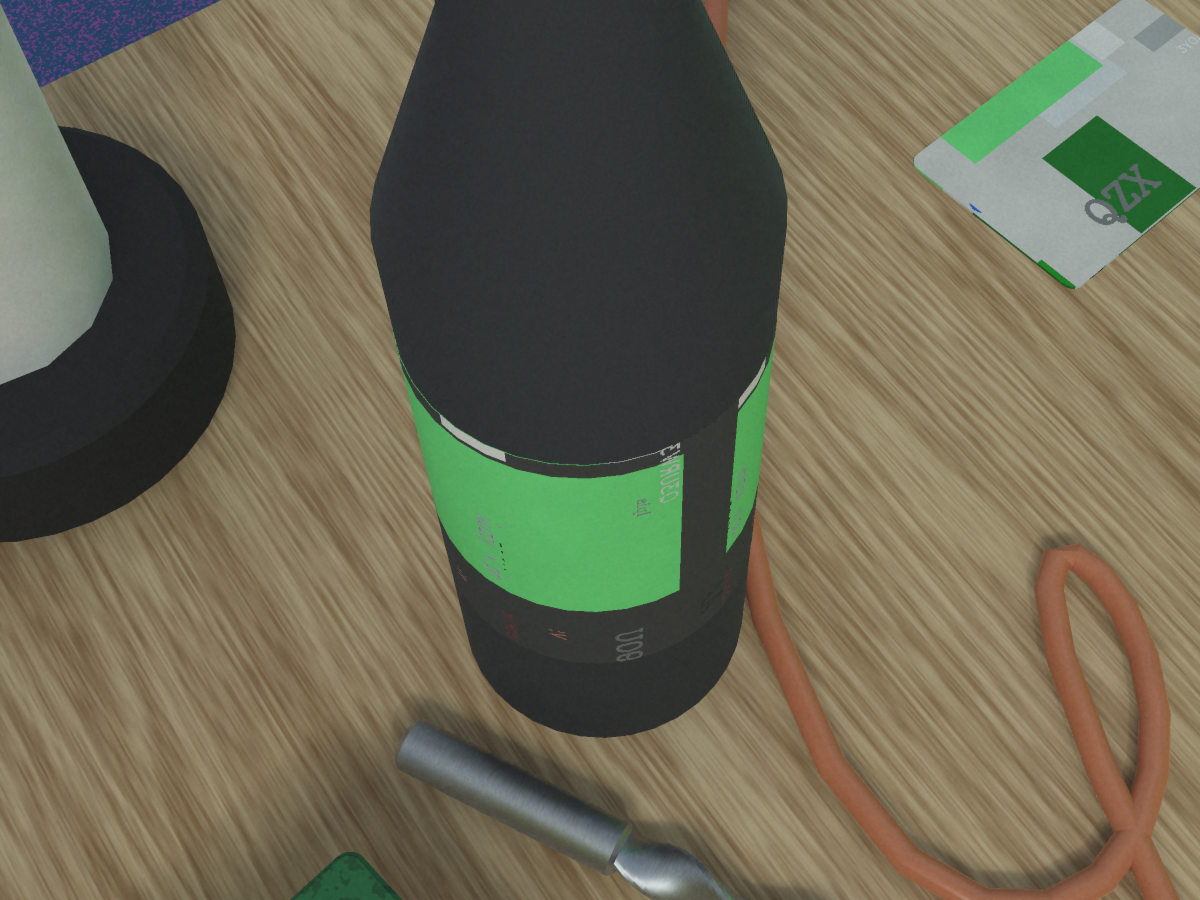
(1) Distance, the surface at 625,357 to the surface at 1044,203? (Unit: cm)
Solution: Looks like 21.9 centimeters.
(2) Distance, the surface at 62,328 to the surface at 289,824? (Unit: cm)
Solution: Looks like 11.4 centimeters.
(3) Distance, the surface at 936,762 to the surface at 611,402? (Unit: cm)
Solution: Looks like 14.6 centimeters.
